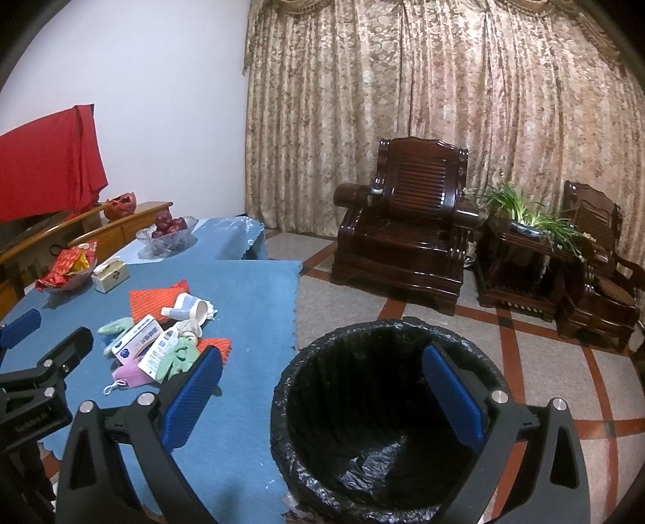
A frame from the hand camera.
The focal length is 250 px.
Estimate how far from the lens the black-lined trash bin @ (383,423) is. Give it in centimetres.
45 centimetres
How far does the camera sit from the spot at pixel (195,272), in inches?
25 inches
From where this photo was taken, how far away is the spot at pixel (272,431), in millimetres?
241 millimetres
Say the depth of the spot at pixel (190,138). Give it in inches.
70 inches
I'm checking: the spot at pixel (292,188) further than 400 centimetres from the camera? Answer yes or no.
No
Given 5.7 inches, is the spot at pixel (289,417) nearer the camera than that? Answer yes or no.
No
